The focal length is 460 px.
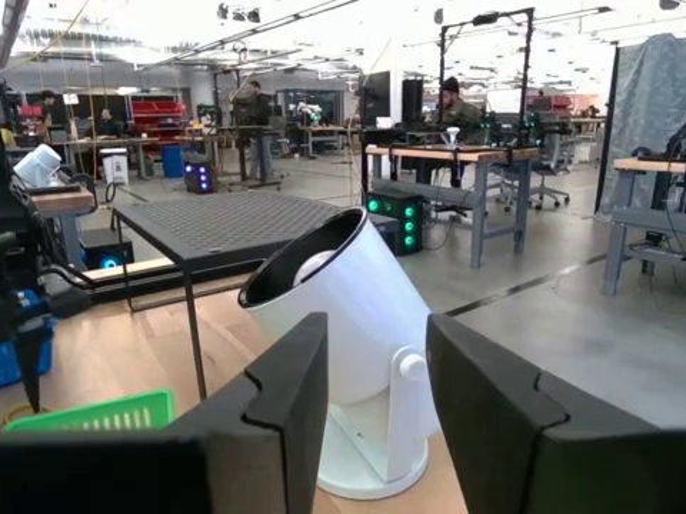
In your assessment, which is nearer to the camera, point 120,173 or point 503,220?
point 503,220

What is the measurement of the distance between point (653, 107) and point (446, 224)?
1.895 meters

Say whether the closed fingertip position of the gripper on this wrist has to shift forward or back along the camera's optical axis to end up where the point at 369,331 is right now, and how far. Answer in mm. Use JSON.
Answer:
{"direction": "forward", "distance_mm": 180}

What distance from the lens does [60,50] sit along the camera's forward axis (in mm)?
4377

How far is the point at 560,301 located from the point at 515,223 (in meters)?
1.010

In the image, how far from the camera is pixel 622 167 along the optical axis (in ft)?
8.515

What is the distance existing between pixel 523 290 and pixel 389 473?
2803 mm

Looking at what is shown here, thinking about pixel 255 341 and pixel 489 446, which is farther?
pixel 255 341

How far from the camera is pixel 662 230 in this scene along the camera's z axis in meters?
2.609

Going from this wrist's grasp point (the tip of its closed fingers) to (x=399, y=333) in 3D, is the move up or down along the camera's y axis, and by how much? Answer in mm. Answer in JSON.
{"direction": "down", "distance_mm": 31}

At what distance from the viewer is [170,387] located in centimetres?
47.4

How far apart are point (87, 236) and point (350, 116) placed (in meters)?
3.339

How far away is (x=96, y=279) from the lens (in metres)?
0.739

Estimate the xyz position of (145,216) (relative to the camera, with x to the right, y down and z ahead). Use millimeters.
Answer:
(-236, -49, 550)

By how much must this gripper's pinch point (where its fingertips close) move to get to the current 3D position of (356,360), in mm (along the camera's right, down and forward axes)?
(-1, 47, 184)

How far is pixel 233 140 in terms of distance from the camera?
5100mm

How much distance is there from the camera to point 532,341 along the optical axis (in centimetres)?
226.5

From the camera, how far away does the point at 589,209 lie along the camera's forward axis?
509.2cm

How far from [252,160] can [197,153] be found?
60.5 centimetres

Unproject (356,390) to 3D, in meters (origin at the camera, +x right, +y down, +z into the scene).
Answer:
(0.009, 0.087, 0.303)

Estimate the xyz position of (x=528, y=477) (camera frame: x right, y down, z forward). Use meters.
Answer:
(0.025, 0.030, 0.064)

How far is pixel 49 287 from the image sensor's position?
2.223ft

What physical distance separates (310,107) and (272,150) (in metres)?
0.646

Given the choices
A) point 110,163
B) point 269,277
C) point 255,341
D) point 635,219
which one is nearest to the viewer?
point 269,277

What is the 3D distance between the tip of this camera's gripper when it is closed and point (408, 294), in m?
0.210

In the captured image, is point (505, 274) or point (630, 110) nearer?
point (505, 274)

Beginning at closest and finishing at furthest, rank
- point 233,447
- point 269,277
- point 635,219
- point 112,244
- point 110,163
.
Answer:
1. point 233,447
2. point 269,277
3. point 112,244
4. point 635,219
5. point 110,163
